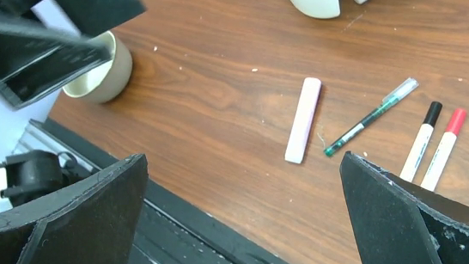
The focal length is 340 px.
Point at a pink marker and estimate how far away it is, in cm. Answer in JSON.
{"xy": [441, 154], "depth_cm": 36.9}
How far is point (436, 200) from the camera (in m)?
0.09
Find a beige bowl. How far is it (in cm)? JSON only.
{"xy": [98, 85], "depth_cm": 59.6}
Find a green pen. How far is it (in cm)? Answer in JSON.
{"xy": [409, 85], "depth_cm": 41.2}
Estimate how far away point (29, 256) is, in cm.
7.0
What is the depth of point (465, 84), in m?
0.39
